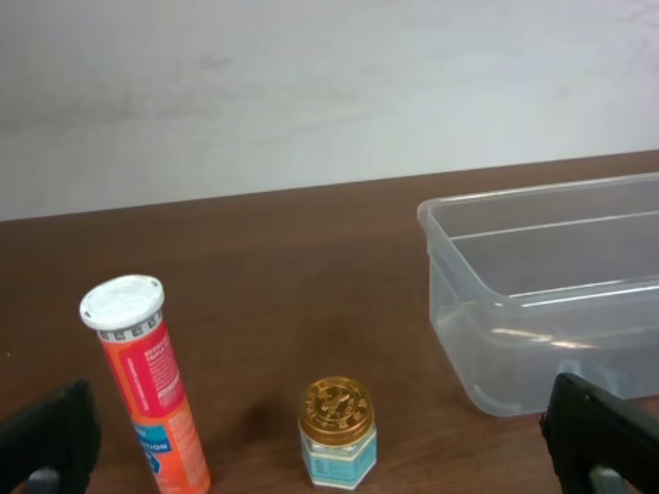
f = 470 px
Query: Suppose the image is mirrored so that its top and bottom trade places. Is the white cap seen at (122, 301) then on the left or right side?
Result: Left.
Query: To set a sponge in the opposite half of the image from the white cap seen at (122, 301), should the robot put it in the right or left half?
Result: Right.
